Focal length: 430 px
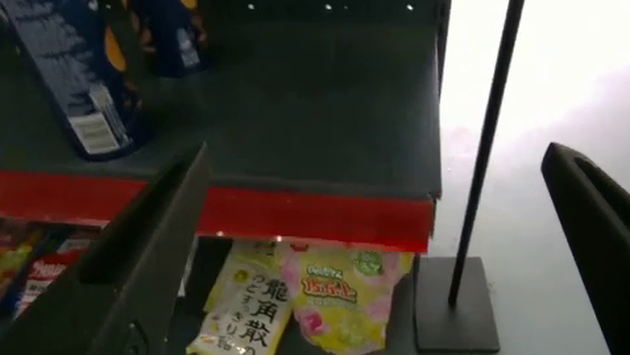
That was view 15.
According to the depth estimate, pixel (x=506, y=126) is 163.0 centimeters from the camera.
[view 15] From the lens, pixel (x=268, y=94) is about 40.8 centimeters away.
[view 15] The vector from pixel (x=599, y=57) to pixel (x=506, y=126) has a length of 68.2 centimeters.
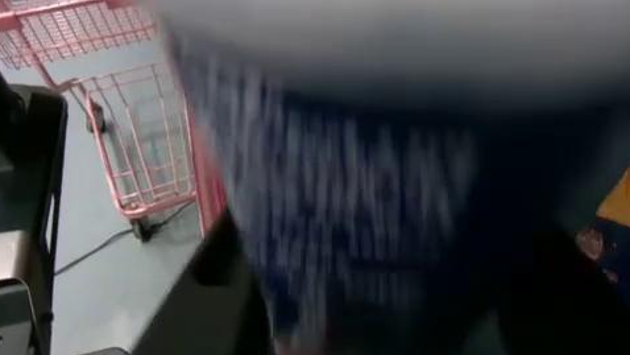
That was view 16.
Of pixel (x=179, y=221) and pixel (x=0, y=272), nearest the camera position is pixel (x=0, y=272).
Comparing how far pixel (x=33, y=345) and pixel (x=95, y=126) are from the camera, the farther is pixel (x=95, y=126).
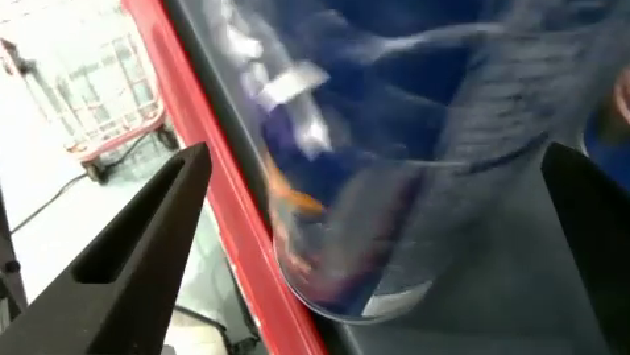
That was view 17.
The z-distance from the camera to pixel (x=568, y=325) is 15.7 centimeters.
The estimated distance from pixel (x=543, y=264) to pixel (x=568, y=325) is 2.4 centimeters.
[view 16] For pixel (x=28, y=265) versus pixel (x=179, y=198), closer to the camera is pixel (x=28, y=265).
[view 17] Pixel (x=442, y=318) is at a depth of 15.9 centimeters.
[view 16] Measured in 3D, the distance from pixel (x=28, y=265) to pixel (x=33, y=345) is 7.1 centimeters.
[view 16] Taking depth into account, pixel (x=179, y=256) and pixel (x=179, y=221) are 10.9 centimeters apart.
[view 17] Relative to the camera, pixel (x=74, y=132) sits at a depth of 117.5 centimeters.
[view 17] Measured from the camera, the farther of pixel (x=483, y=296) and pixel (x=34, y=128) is pixel (x=34, y=128).
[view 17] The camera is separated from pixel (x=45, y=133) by 120.0 centimeters.
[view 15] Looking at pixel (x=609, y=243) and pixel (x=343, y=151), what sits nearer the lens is pixel (x=609, y=243).
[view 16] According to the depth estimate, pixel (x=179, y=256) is 116.0 centimeters from the camera.
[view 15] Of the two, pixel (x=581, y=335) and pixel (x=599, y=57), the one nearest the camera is pixel (x=581, y=335).
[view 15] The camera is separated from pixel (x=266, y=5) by 53.6 centimeters.
